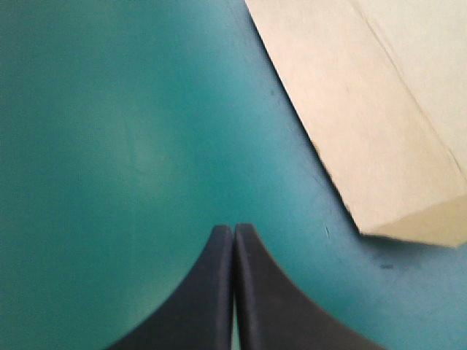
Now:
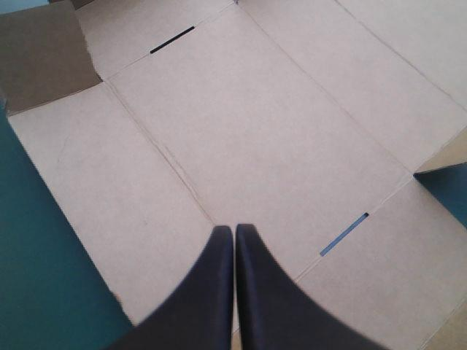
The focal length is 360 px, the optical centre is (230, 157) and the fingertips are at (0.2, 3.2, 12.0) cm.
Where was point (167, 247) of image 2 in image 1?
[367, 116]
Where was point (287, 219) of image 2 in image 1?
out of view
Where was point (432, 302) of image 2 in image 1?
out of view
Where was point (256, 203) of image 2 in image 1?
out of view
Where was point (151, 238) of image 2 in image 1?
[352, 104]
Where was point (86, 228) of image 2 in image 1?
[293, 83]
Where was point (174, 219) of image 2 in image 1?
[376, 92]
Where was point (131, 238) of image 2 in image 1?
[332, 100]
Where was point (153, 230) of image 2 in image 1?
[354, 97]
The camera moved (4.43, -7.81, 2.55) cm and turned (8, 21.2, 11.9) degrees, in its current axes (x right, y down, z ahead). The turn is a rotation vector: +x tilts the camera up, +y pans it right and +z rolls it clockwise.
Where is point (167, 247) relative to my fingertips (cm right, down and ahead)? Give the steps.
In image 1: (367, 116)
Lens distortion: small
Corrected for the turn = (367, 116) rotated by (-8, -21.2, -11.9) degrees = (222, 156)
Disparity in y = 156 - 247 = -91 px
Pixels from centre = 156 - 157 = -1 px
Depth = (focal length * move down - pixels from centre * move ahead) / disparity = (360 * (-7.81) - (-1) * 2.55) / (-91) = (-2811.6 - (-2.55)) / (-91) = -2809.05 / (-91) = 30.9 cm
Right of the camera = (x - centre x) * depth / focal length = (167 - 230) * 30.9 / 360 = -5.4 cm
Down from the camera = (y - centre y) * depth / focal length = (247 - 157) * 30.9 / 360 = 7.7 cm
From the fingertips = (right, down, depth) - fingertips = (-5.4, 7.7, 30.9) - (0.2, 3.2, 12.0) = (-5.6, 4.5, 18.9) cm
Between the fingers? no
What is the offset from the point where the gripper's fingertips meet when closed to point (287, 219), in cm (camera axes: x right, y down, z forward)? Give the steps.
In image 1: out of view, so can't triangulate
Depth by eye: about 32.1 cm
Right of the camera = (x - centre x) * depth / focal length = (287 - 230) * 32.1 / 360 = 5.1 cm
Down from the camera = (y - centre y) * depth / focal length = (219 - 157) * 32.1 / 360 = 5.5 cm
From the fingertips = (right, down, depth) - fingertips = (5.1, 5.5, 32.1) - (0.2, 3.2, 12.0) = (4.9, 2.3, 20.1) cm
Between the fingers? no
